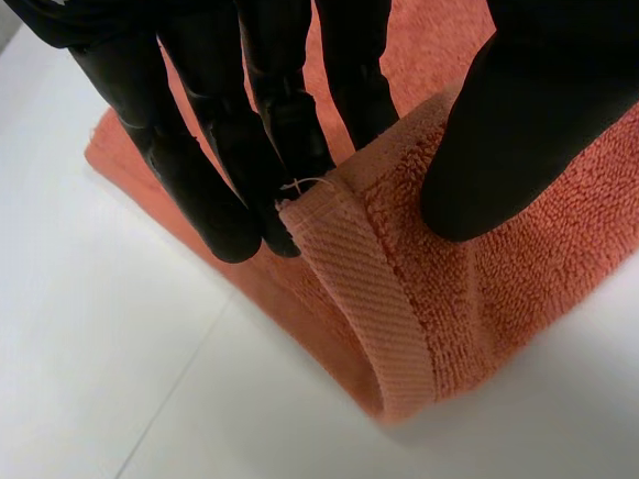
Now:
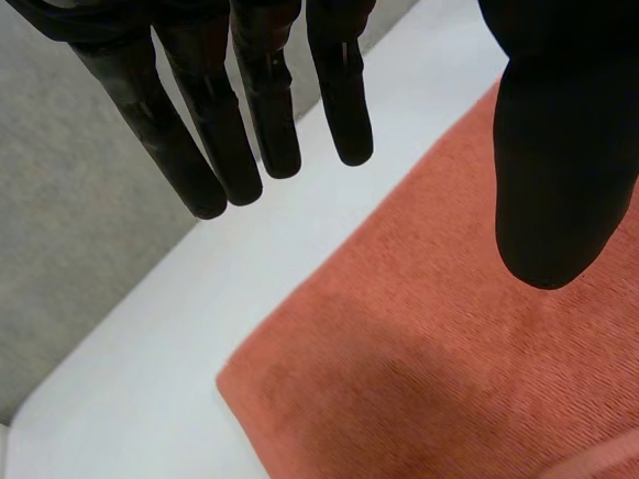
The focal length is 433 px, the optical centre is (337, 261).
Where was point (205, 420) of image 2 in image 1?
[79, 196]
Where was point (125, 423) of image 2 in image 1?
out of view
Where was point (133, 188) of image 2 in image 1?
out of view
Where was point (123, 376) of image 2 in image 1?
out of view
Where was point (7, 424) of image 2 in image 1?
out of view
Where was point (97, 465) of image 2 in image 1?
out of view
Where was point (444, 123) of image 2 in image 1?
out of view
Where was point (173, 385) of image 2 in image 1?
[36, 176]
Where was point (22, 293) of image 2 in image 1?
out of view
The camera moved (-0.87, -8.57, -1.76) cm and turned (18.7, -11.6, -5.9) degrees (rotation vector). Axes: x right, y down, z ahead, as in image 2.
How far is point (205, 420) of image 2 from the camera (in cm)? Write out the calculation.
Same point in image 1: (79, 196)
Lens distortion: small
With the camera's turn undone = (79, 196) rotated by (-18.7, 11.6, 5.9) degrees = (187, 319)
Shift in y = 319 - 420 = -101 px
Pixels from centre = 319 - 261 = 58 px
Depth = (focal length * move down - pixels from centre * move ahead) / shift = (433 * (-8.57) - 58 * (-1.76)) / (-101) = (-3710.81 - (-102.08)) / (-101) = -3608.73 / (-101) = 35.7 cm
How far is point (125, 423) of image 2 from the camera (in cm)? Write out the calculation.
Same point in image 1: out of view, so can't triangulate
Depth: about 41.2 cm
